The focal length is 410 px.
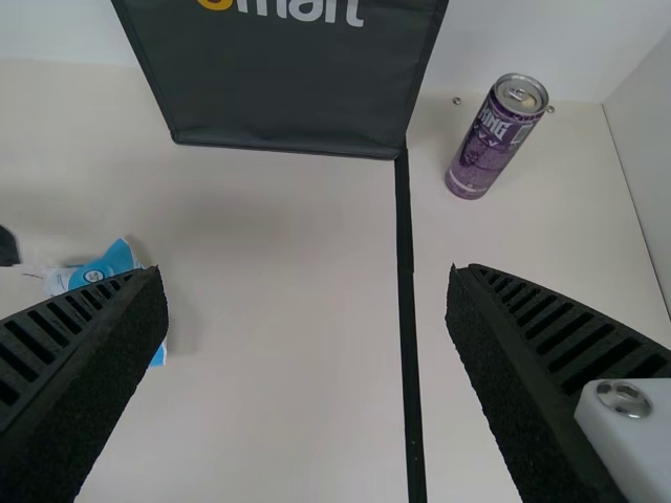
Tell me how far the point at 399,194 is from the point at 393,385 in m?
0.231

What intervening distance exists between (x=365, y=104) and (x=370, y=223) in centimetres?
13.7

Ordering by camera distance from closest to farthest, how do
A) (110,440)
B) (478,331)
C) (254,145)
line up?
(478,331), (110,440), (254,145)

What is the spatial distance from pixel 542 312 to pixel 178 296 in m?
0.417

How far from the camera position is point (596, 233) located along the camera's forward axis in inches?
20.27

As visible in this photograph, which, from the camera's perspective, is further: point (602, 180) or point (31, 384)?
point (602, 180)

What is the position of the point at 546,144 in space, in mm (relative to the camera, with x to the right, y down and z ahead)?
(294, -150, 572)

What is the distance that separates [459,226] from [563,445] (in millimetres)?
464

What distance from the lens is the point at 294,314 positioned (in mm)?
444

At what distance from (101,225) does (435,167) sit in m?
0.416

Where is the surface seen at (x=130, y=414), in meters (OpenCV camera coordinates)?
(-0.197, 0.156, 0.390)

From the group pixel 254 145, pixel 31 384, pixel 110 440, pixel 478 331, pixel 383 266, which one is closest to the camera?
pixel 31 384

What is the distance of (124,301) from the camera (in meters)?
0.095

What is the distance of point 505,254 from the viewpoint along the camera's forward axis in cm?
49.3

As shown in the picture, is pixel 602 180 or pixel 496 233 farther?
pixel 602 180

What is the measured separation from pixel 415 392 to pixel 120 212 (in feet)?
1.280

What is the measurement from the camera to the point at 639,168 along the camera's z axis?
53.4cm

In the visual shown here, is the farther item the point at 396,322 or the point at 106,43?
the point at 106,43

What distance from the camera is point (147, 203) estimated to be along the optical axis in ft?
1.603

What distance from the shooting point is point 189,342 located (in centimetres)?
42.3

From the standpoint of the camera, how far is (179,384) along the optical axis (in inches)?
15.96

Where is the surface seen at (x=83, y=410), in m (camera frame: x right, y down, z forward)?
(-0.046, 0.029, 0.075)

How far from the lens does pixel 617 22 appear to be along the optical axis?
504 mm
